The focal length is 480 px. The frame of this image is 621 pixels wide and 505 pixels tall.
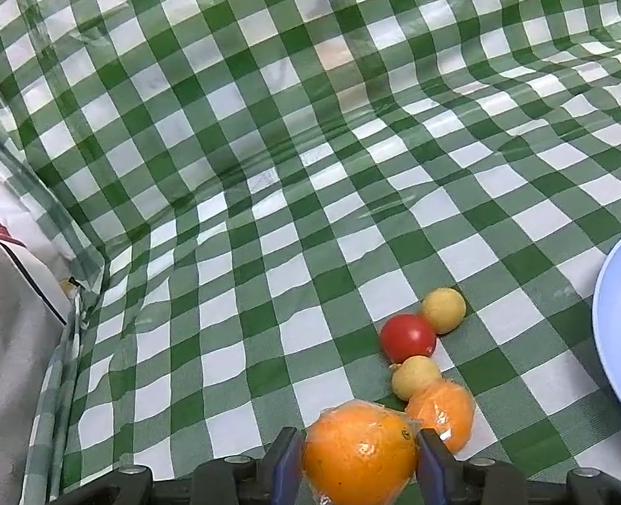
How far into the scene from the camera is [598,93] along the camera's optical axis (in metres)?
0.410

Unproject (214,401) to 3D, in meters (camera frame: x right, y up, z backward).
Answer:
(-0.066, -0.098, -0.306)

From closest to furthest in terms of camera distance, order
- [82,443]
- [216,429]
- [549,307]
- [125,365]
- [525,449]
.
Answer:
1. [525,449]
2. [549,307]
3. [216,429]
4. [82,443]
5. [125,365]

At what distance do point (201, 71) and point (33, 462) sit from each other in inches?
15.89

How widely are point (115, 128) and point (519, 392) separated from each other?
18.38 inches

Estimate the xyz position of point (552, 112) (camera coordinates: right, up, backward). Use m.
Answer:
(0.230, 0.144, -0.413)

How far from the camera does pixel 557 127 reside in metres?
0.394

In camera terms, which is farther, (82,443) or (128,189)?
(128,189)

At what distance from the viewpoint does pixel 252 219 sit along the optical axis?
469mm

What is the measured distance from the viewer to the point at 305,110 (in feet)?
1.697

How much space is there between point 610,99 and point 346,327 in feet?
1.158

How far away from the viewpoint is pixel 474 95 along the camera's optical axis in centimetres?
48.1

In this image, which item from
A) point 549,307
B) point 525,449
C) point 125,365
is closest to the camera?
point 525,449

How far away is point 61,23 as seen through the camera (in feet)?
1.436

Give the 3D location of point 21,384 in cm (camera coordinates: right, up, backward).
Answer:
(-24.6, -9.9, -33.8)

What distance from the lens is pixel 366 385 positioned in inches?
10.91

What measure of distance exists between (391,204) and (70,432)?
0.328 m

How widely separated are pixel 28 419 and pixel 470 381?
1.086ft

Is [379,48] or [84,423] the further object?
[379,48]

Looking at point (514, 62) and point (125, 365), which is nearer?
point (125, 365)

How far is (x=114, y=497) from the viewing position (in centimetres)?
8.3

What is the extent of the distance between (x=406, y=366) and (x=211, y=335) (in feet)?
0.544

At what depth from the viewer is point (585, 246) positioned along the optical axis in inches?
11.23
